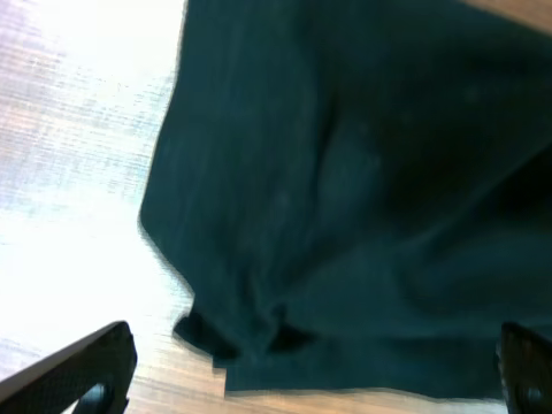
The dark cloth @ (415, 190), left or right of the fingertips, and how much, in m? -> 0.039 metres to the right
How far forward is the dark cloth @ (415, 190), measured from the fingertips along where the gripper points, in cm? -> 6.6 centimetres
